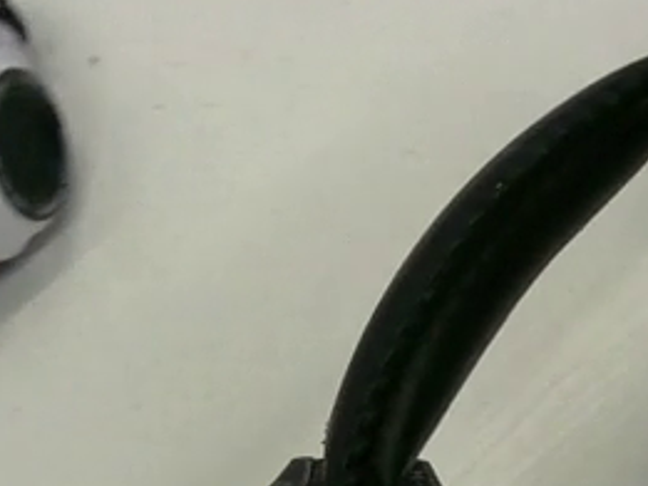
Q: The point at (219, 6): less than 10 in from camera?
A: no
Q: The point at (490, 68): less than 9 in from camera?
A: no
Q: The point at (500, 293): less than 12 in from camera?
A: yes
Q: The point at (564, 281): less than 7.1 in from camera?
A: no
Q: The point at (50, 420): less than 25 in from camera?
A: yes
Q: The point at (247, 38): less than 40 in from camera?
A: yes
